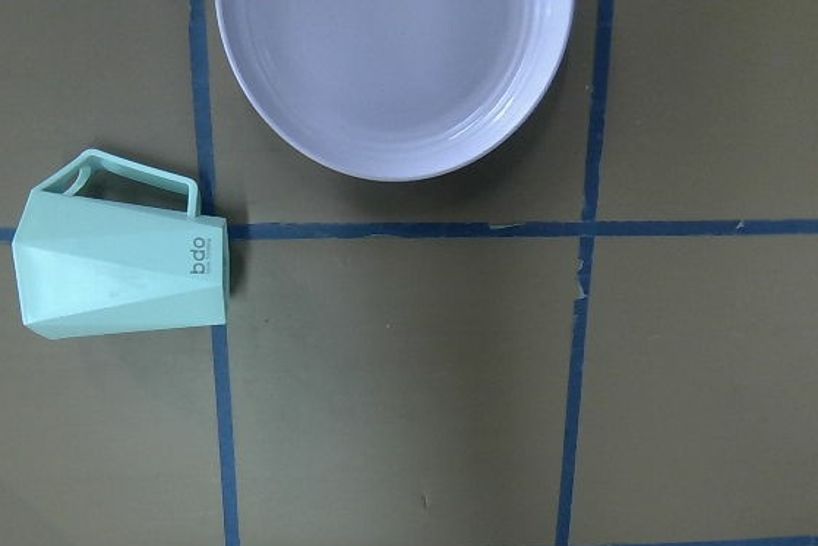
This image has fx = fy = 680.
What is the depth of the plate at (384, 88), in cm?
39.2
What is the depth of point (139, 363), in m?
0.452
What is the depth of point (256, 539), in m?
0.489
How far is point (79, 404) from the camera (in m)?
0.457
